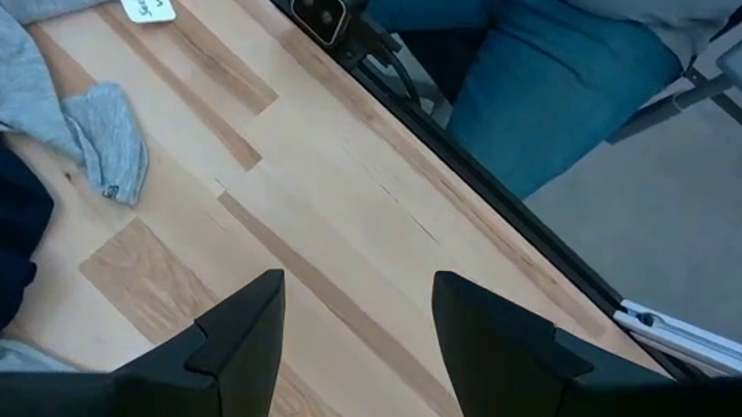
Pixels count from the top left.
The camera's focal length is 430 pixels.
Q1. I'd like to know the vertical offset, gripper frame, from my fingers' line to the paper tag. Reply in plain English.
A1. Roughly 9.2cm up.

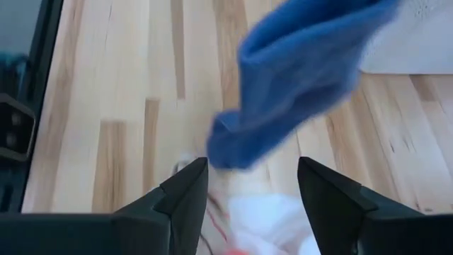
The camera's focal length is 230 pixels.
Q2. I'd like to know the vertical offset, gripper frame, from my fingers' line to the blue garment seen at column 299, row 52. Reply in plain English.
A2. Roughly 5.3cm up.

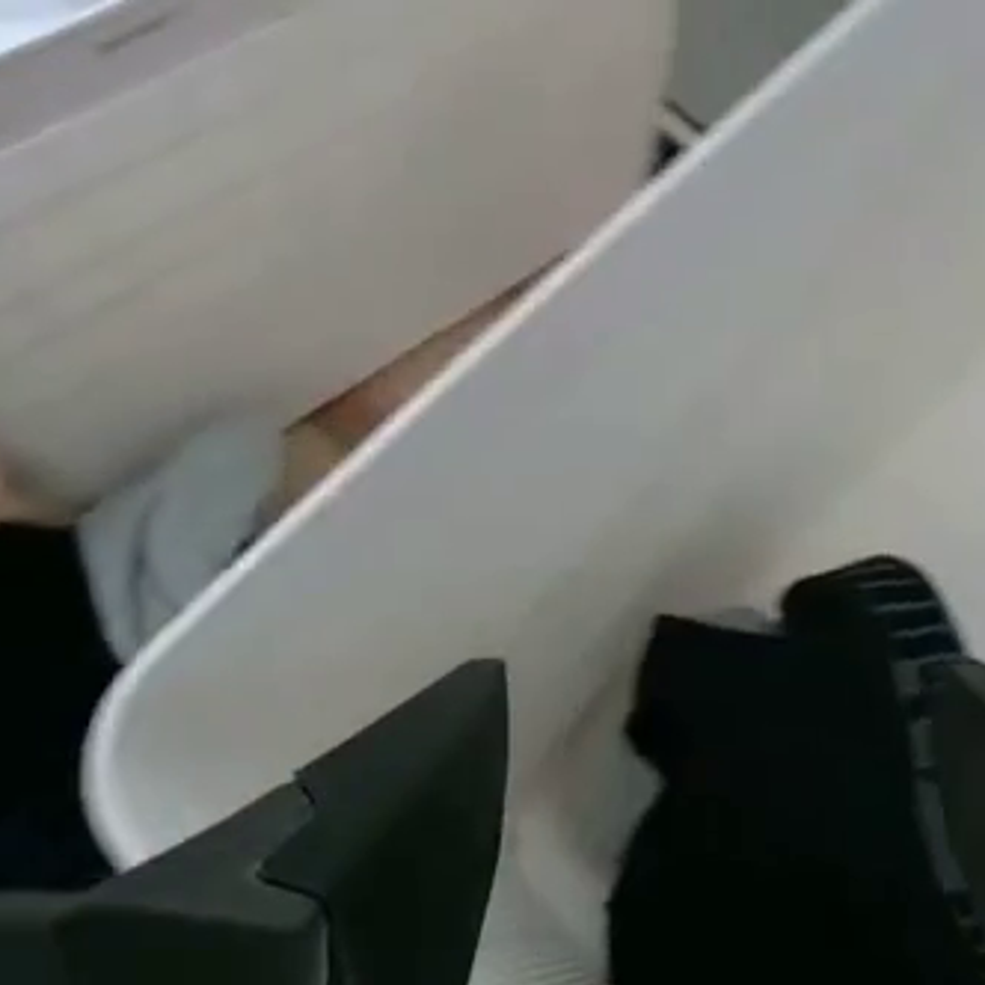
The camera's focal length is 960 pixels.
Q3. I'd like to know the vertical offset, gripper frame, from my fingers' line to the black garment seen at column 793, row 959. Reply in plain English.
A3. Roughly 14.4cm down.

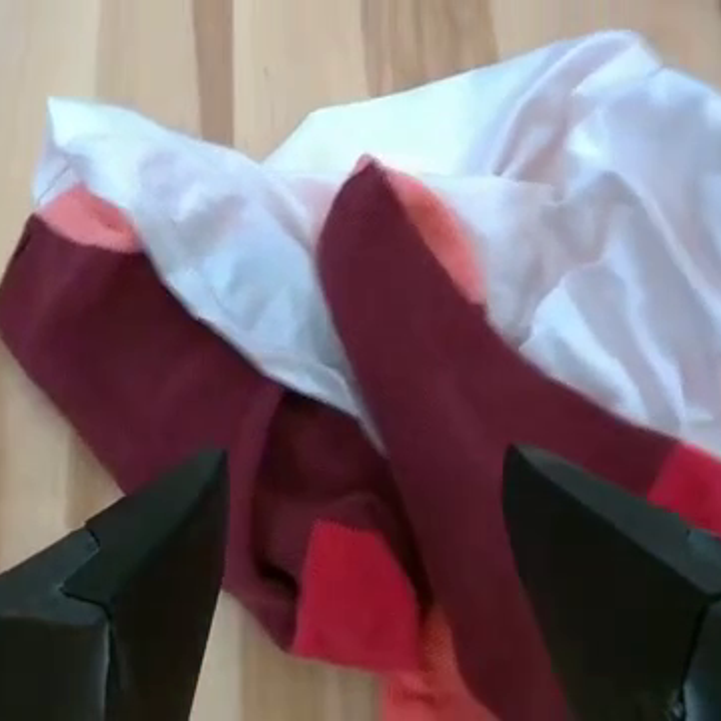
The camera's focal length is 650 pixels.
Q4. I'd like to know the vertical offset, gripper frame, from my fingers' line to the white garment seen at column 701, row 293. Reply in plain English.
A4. Roughly 1.9cm up.

